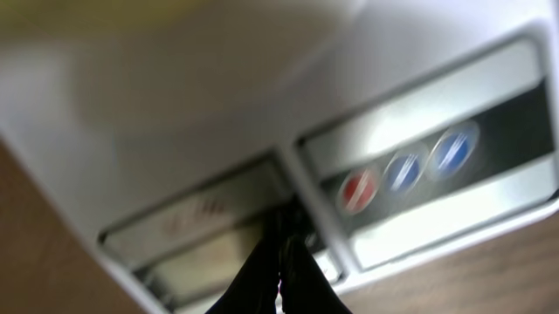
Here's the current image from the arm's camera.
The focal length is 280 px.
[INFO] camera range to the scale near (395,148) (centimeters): 8
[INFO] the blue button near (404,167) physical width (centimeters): 1
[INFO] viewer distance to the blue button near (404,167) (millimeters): 83
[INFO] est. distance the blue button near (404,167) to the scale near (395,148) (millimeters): 7
